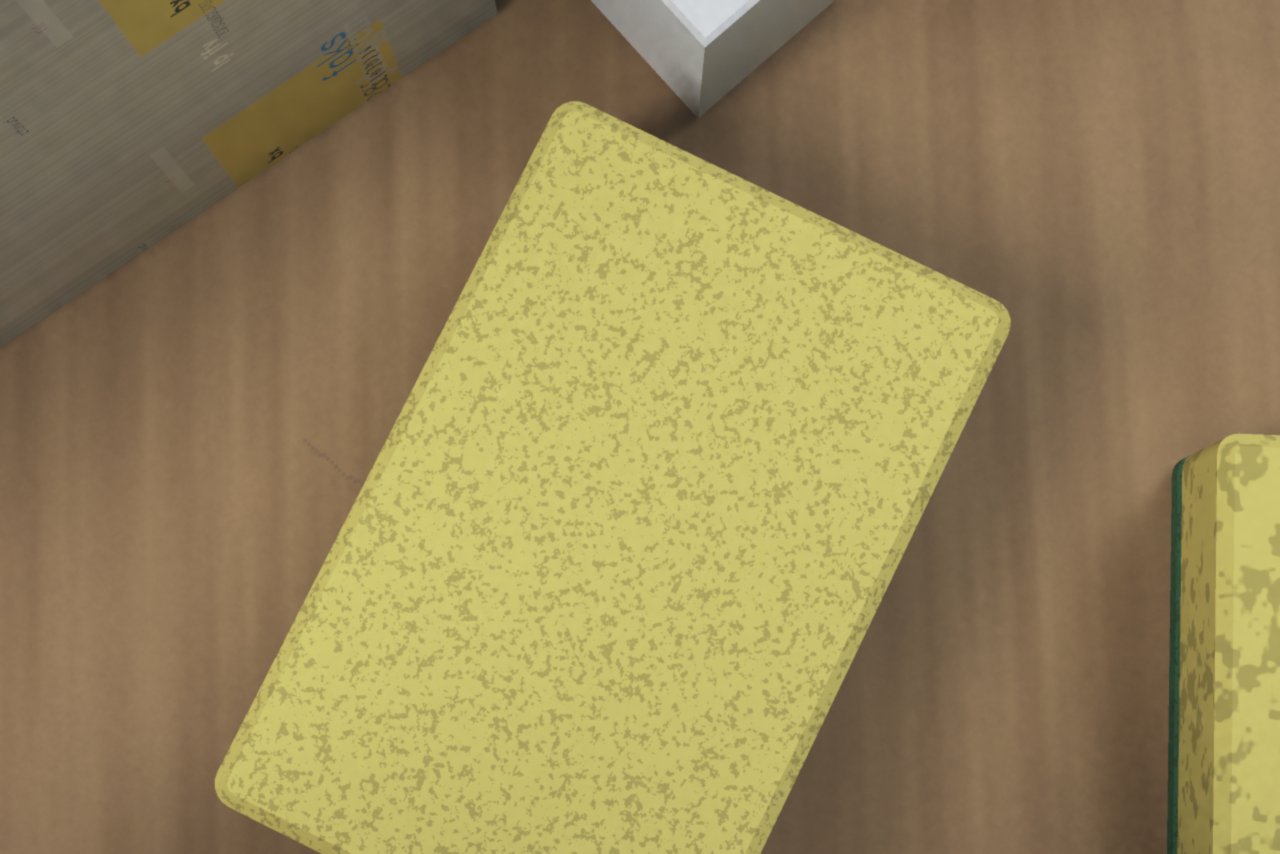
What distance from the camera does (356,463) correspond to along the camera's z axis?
1.170ft

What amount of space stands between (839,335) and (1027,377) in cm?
5.1

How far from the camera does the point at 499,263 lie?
0.320m

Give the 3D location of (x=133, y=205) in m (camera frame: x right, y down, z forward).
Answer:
(-0.074, -0.032, 0.338)

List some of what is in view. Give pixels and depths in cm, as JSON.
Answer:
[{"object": "sponge", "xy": [618, 523], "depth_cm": 31.6}]

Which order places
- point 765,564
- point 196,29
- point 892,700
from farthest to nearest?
point 892,700 > point 765,564 > point 196,29

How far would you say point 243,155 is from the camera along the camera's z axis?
0.349m

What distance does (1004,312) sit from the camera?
321mm

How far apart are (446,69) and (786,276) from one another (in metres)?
0.076

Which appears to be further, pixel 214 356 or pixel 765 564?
pixel 214 356

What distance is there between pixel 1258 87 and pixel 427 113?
0.131 meters

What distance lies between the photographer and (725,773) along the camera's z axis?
0.311 metres

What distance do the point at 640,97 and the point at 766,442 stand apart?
0.074 m

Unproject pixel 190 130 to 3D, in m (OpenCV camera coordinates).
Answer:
(-0.063, -0.042, 0.325)

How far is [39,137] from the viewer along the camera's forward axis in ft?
0.963

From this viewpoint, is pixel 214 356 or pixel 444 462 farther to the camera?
pixel 214 356

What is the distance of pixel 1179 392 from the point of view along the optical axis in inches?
14.10

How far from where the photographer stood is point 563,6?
0.366m
